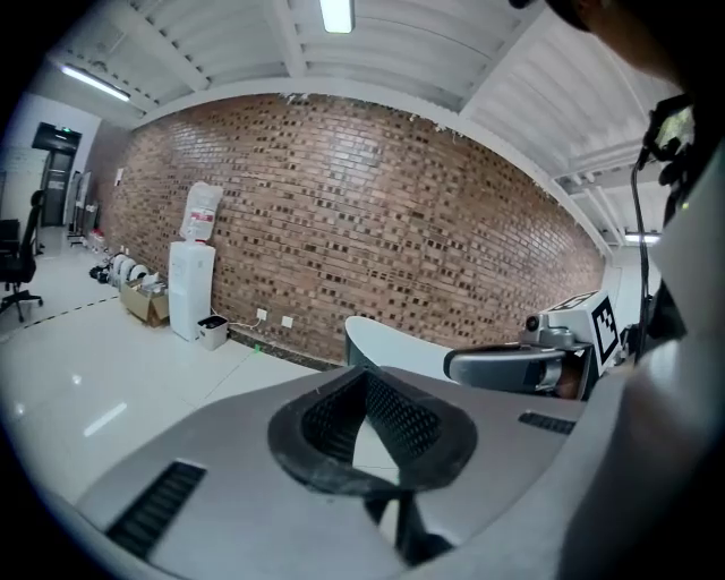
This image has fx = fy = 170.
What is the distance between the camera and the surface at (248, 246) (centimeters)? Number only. 125.4
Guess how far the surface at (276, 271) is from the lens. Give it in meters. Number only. 1.300
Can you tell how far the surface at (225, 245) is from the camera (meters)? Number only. 1.240
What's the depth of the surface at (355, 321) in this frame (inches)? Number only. 46.1
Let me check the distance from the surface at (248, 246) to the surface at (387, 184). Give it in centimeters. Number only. 123.9
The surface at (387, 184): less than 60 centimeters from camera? No.
